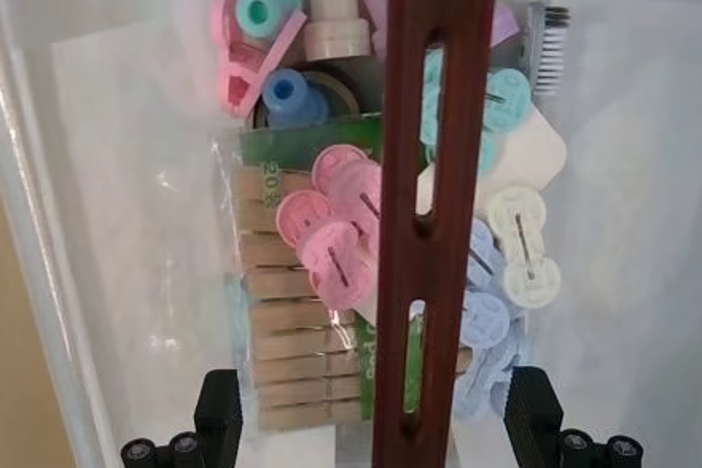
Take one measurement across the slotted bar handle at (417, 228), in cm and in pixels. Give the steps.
Physical size ≈ 1.8 cm
Opposite edges: (380, 227), (469, 231)
Apparent size = √((469 - 380)² + (231 - 227)²) = 89 px
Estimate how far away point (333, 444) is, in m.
0.33
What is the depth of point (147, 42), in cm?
26.2
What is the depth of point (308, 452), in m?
0.33
